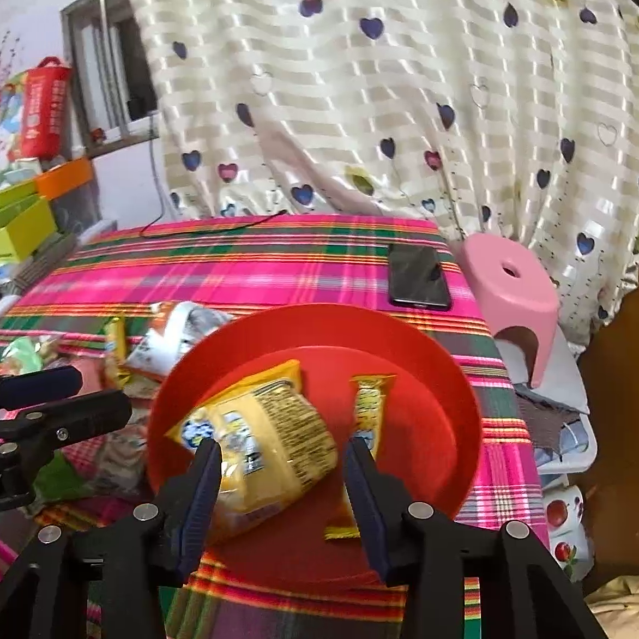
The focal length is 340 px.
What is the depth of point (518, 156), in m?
0.473
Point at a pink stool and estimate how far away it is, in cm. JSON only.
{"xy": [513, 289], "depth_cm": 46.5}
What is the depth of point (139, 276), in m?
0.489
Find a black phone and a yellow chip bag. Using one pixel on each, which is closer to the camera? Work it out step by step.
Black phone: at (416, 277), depth ≈ 38.9 cm
Yellow chip bag: at (276, 442), depth ≈ 18.7 cm
Comparison: 18.7 < 38.9
Closer: yellow chip bag
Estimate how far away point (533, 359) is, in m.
0.502
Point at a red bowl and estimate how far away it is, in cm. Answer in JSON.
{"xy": [431, 432], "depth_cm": 23.1}
